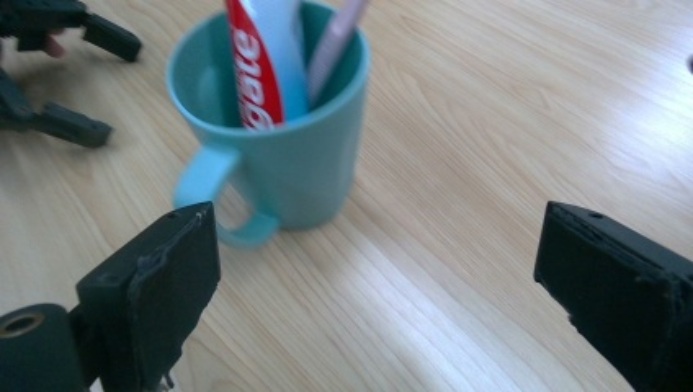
Where in the image can you see a mug? Answer in JSON.
=> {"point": [273, 139]}
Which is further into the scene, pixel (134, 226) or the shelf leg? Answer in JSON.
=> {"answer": null}
Say the depth of pixel (634, 30). [millimeters] Answer in JSON.
=> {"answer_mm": 309}
Pixel (438, 196) vs pixel (178, 234): how much deeper into the scene is the first? [millimeters] Answer in JSON.
=> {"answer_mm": 157}
